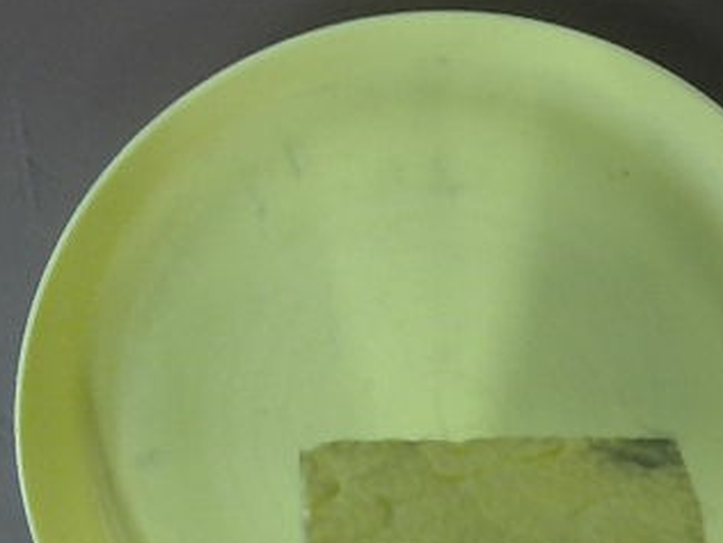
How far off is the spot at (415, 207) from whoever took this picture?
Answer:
Around 234mm
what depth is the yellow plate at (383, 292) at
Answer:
Around 239mm
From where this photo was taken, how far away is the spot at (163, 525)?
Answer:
Around 253mm
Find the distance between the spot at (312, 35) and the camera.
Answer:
Around 216mm
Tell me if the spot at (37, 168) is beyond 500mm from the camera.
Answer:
No
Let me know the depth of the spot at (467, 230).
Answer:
Around 235mm
